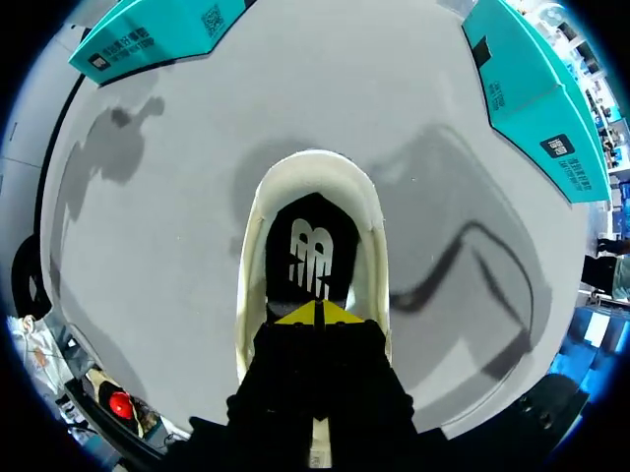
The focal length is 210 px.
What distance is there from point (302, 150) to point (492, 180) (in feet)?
0.764

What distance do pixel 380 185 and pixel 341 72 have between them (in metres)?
0.138

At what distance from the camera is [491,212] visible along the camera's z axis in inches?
7.36

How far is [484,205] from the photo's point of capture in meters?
0.187

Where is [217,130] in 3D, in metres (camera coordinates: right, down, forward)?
(-0.104, -0.101, 0.183)

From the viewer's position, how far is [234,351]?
18.2 cm

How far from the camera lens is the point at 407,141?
186 mm

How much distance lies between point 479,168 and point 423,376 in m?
0.263

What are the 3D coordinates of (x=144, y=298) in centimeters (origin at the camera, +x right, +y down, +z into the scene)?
(-21.2, 8.8, 17.9)

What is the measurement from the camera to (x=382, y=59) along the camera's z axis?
0.612 feet

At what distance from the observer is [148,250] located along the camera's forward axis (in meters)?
0.180

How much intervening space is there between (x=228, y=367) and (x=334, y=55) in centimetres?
38.2

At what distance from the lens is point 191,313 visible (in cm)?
18.1

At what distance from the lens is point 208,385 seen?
180 mm

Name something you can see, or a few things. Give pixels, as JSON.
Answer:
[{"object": "black insole", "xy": [314, 252]}]
